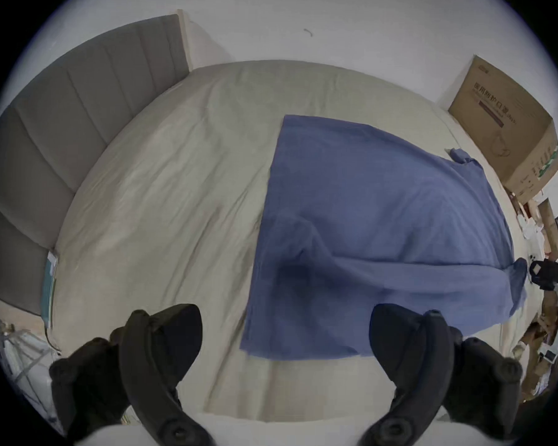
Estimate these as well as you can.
How far back from the point at x=286, y=170 is the point at x=285, y=75 along the optical axis? No need to be exact.
Answer: 22 centimeters
what's the real distance the point at x=285, y=75 to the point at x=340, y=112
No need to be exact.
Answer: 31 centimeters
Which one is deeper in the image, the point at x=361, y=355 or the point at x=340, y=112?
Answer: The point at x=340, y=112
